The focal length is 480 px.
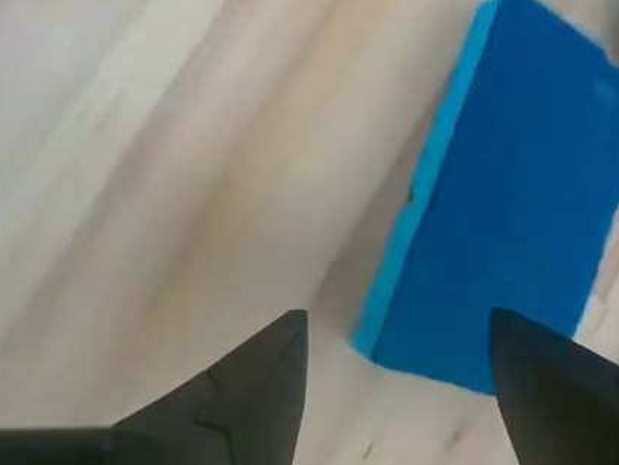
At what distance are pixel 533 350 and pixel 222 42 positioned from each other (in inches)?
3.75

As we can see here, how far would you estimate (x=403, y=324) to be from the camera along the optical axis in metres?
0.122

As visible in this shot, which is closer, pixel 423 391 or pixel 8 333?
pixel 8 333

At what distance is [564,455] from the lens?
0.231 ft

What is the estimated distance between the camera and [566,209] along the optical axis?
0.431 feet

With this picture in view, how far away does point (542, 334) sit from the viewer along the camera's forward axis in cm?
8.5

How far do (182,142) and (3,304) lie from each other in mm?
52

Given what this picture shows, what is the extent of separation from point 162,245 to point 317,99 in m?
0.052

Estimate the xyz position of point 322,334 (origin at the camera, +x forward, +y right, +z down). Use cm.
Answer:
(13.0, 0.4, 2.8)

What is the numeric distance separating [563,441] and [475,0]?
11.6cm

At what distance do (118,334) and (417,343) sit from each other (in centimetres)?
7.3

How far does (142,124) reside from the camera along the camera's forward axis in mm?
114

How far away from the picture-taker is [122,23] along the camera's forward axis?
0.111 meters

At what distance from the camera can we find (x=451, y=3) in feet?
0.430

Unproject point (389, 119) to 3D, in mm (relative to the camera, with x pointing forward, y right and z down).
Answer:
(129, 22, -30)

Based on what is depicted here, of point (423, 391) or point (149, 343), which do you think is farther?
point (423, 391)

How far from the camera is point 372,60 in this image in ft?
0.415

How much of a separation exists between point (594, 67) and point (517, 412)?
0.101 m

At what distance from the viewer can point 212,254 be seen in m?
0.121

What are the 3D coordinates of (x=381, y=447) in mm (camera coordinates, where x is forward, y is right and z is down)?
(138, 21, 63)
